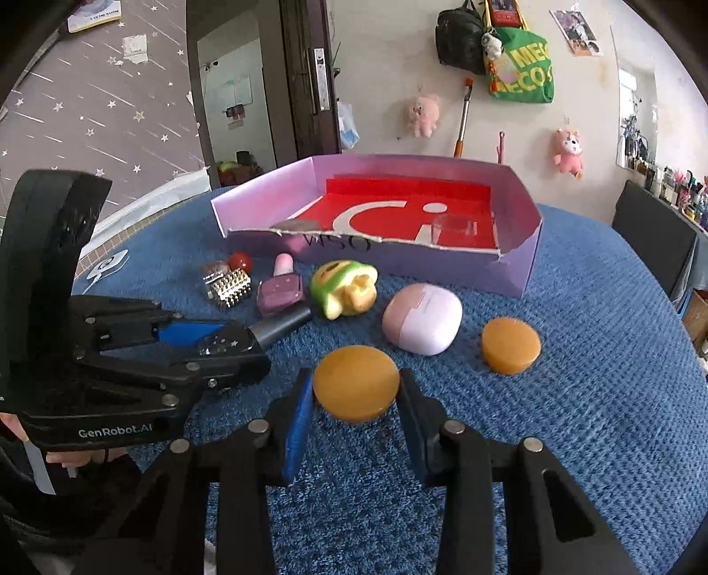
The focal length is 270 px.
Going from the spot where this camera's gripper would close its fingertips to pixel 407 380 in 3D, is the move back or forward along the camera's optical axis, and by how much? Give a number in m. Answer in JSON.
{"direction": "back", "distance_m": 0.023}

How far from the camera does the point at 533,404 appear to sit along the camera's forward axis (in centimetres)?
11.9

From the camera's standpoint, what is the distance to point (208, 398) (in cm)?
14.3

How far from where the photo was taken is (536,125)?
2.821 ft

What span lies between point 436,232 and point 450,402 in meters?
0.20

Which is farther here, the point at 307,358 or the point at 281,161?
the point at 281,161

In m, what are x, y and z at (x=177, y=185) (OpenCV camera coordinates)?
(-0.583, -0.402, 0.689)

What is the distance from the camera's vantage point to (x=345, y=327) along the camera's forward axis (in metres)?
0.18

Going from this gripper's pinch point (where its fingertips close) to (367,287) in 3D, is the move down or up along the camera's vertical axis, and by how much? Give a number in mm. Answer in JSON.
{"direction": "up", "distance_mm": 49}

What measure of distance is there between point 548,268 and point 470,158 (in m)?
1.21

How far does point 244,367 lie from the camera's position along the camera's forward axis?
137mm

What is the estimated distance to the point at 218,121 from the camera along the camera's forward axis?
3511 mm

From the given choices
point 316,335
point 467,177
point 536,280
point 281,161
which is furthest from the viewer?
point 281,161

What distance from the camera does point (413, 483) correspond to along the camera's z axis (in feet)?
0.33

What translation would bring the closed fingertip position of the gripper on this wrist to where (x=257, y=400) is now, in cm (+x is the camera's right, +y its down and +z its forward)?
(-5.7, 1.7, 1.3)

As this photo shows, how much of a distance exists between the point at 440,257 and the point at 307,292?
0.11 metres

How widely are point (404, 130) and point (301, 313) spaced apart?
138.7 centimetres

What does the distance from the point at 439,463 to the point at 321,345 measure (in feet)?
0.38

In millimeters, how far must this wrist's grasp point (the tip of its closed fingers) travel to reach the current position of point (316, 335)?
59

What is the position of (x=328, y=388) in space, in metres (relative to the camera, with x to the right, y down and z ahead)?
(-0.011, 0.034, 0.112)

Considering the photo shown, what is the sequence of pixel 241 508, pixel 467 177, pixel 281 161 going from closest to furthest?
1. pixel 241 508
2. pixel 467 177
3. pixel 281 161

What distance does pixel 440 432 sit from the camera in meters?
0.07

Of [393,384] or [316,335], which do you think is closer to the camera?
[393,384]

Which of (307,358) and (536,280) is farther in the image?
(536,280)

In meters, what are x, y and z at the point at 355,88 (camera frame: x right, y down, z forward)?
(0.004, -1.182, 1.116)

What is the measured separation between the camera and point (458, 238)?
267 mm

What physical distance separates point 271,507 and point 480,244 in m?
0.28
